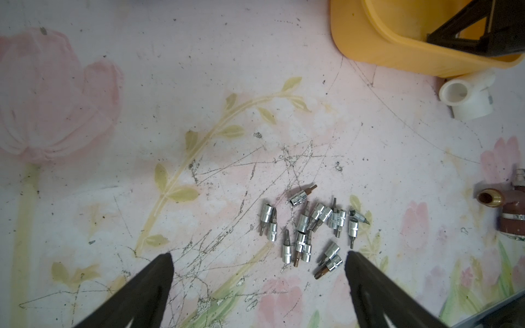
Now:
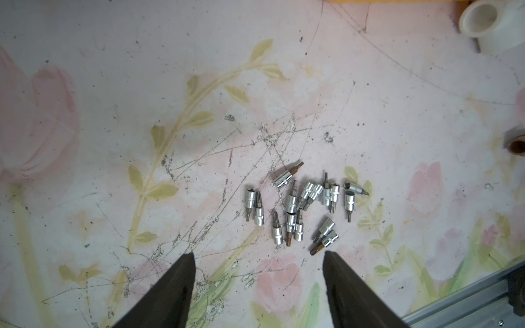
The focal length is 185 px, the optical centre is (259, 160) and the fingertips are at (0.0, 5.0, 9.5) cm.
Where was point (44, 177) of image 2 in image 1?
[67, 162]
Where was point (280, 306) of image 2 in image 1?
out of view
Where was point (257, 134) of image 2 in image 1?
[279, 153]
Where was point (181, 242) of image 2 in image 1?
[191, 250]
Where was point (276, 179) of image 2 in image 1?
[292, 197]
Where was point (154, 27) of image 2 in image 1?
[207, 48]
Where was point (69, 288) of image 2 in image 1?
[56, 291]
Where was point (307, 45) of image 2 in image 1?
[328, 87]
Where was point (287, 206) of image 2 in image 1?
[298, 225]
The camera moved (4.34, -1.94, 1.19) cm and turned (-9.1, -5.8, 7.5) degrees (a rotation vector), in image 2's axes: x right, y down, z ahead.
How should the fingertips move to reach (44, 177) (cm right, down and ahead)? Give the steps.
Match in image 1: (67, 162)
Lens distortion: small
Corrected for the turn = (67, 162) rotated by (9.1, 5.8, -7.5) degrees = (102, 155)
Shift in x = 102 − 44 = 58 px
Pixels from centre = 102 − 259 = -157 px
Depth = (focal length × move right − pixels from centre × move ahead) ÷ shift = (185 × 4.34 − (-157) × 1.19) ÷ 58 = (802.9 − (-186.83)) ÷ 58 = 989.73 ÷ 58 = 17.1 cm
Right of the camera = (x − centre x) × depth ÷ focal length = (44 − 259) × 17.1 ÷ 185 = -19.9 cm
Down from the camera = (y − centre y) × depth ÷ focal length = (177 − 160) × 17.1 ÷ 185 = 1.6 cm
Offset = (right, down, depth) − fingertips = (-19.9, 1.6, 17.1) − (0.0, 5.0, 9.5) = (-19.9, -3.4, 7.6) cm
Between the fingers? no
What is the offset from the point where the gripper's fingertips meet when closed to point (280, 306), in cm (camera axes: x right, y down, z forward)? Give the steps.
Match in image 1: out of view, so can't triangulate
Depth by eye ≈ 22.8 cm
Right of the camera ≈ 2.6 cm
Down from the camera ≈ 17.0 cm
Offset = (right, down, depth) − fingertips = (2.6, 17.0, 22.8) − (0.0, 5.0, 9.5) = (2.6, 12.0, 13.3) cm
Between the fingers? no
